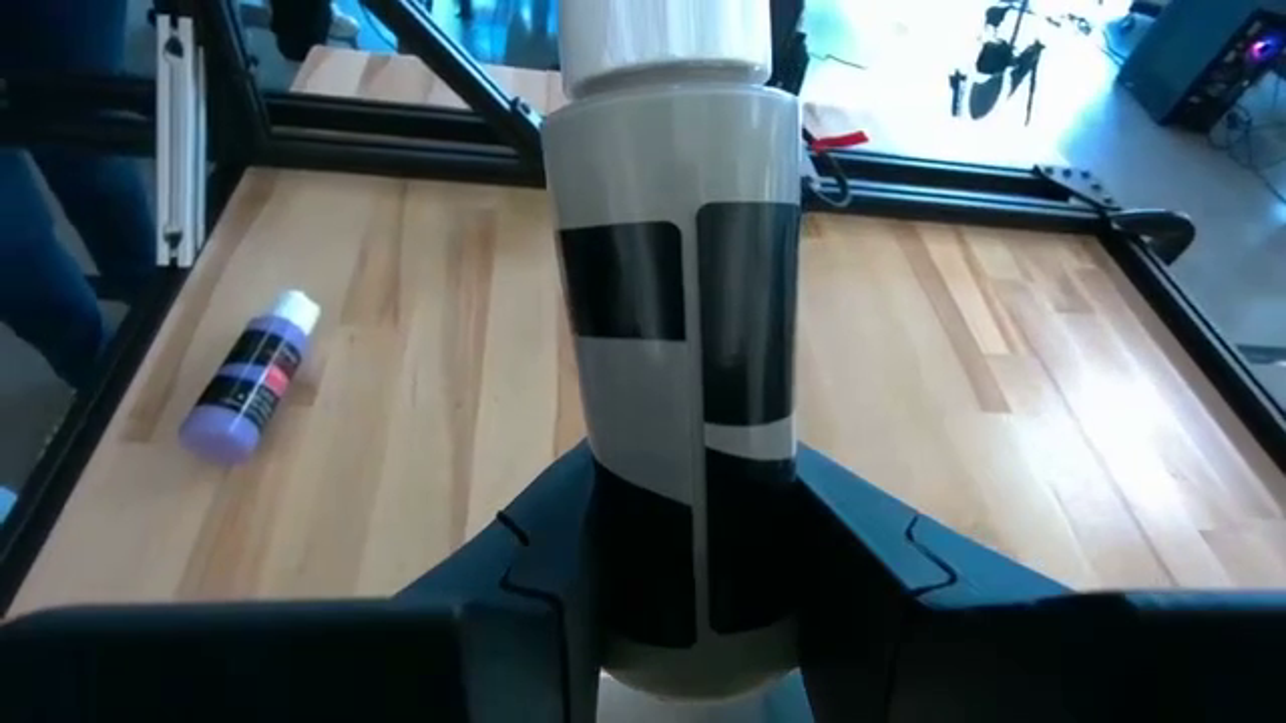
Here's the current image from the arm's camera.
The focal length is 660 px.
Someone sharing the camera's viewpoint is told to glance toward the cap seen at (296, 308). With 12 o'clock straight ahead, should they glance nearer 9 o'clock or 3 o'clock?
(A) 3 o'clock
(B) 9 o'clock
B
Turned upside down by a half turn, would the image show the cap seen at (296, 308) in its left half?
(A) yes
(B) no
B
